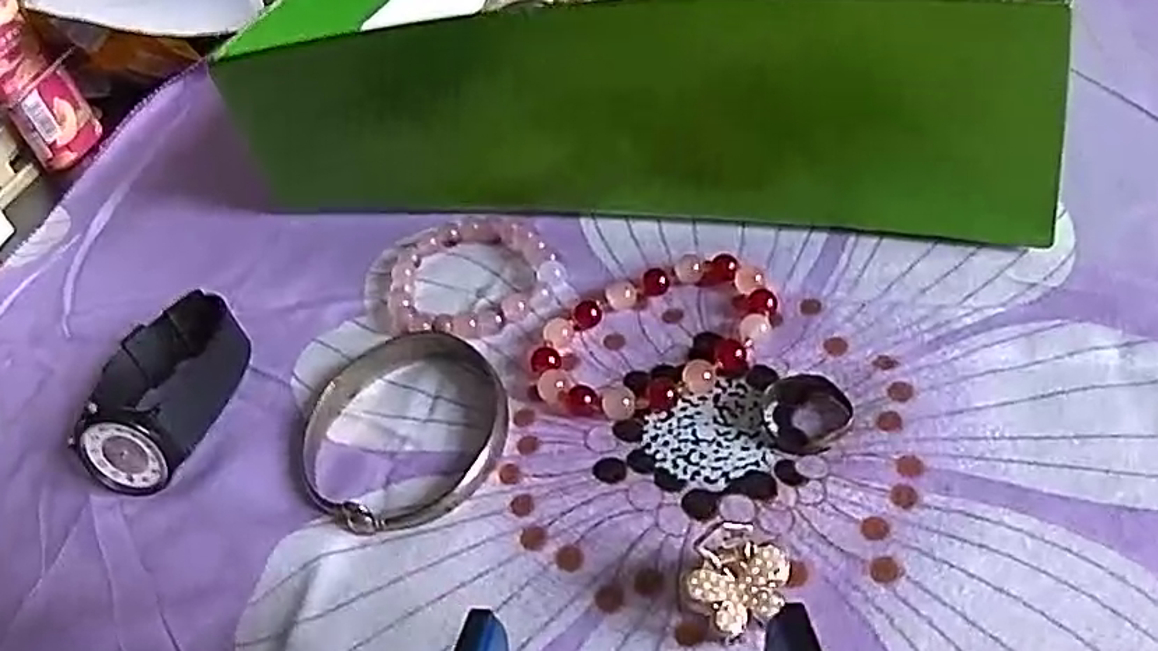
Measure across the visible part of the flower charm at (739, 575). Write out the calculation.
Real span ≈ 1.8 cm
Edge pixels: (705, 612), (771, 543)
Span in pixels = √((771 − 705)² + (612 − 543)²) = 95 px
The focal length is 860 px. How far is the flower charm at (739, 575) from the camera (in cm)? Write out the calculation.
Depth = focal length × real span / span in pixels = 860 × 1.8 / 95 = 16.3 cm
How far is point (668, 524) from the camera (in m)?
0.188
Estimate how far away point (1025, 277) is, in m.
0.211
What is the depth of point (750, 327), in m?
0.214
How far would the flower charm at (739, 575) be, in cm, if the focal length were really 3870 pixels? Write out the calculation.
Depth = focal length × real span / span in pixels = 3870 × 1.8 / 95 = 73.3 cm
